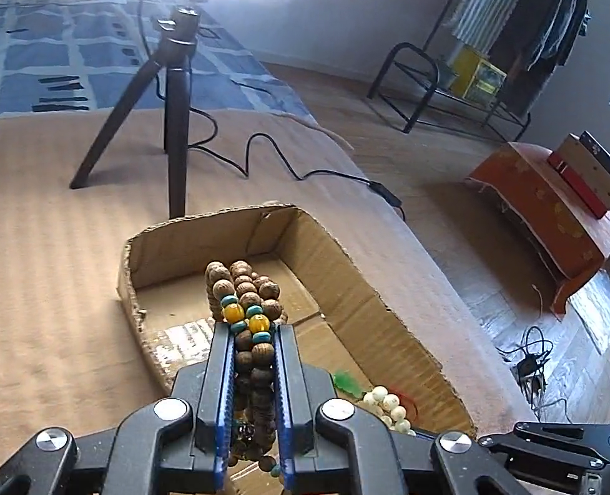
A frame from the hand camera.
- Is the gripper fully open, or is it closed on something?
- Closed on something
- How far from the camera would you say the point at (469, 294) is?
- 43.5 in.
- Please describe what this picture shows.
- A gripper holds strands of brown beads with yellow and turquoise accents over an open cardboard box containing pale beads, with a black tripod behind it and a clothes rack in the background.
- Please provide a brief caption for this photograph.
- Gripper holding beads above a box
